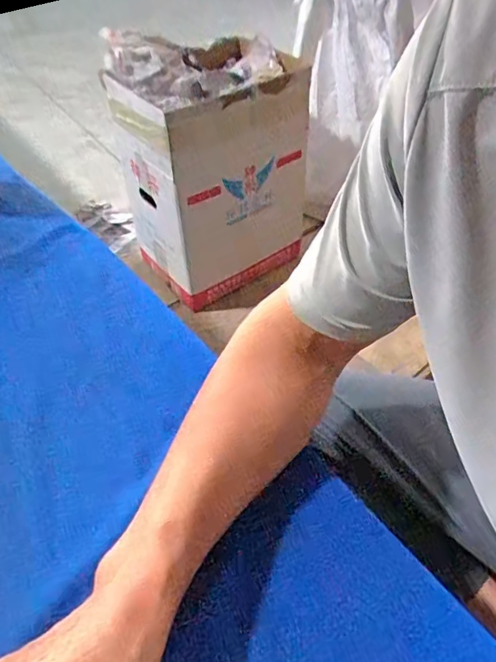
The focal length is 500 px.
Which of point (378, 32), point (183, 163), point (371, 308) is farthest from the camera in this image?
point (378, 32)

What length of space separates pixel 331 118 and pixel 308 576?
1324mm

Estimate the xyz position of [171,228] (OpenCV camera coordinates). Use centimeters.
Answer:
(-19.4, -25.9, 125.9)

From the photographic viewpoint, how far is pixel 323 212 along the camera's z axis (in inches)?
58.53

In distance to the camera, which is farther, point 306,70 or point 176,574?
point 306,70

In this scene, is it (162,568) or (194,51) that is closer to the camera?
(162,568)

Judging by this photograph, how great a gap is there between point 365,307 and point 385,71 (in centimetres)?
122.1

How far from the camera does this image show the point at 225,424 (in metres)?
0.340

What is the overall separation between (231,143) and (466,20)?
0.842 metres

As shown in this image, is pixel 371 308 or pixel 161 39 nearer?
pixel 371 308

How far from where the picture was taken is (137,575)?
280 millimetres

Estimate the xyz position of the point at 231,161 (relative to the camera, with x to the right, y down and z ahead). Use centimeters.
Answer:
(-3.6, -36.2, 106.4)

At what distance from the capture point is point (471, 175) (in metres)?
0.246

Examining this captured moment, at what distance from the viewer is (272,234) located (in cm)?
134.7

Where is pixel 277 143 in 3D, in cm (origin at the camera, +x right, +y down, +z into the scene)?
(6.8, -42.4, 112.4)

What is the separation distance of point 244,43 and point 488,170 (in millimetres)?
1154

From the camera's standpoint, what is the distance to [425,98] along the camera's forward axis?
0.245 m

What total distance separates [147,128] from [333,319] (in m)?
0.887

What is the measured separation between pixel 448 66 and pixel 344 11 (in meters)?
1.285

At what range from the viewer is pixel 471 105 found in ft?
0.760

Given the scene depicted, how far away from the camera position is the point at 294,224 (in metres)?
1.407

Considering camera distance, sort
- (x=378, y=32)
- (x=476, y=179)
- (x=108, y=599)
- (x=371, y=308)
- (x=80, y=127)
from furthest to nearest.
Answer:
(x=80, y=127) > (x=378, y=32) > (x=371, y=308) > (x=108, y=599) > (x=476, y=179)

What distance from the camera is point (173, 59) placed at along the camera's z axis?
1047 mm
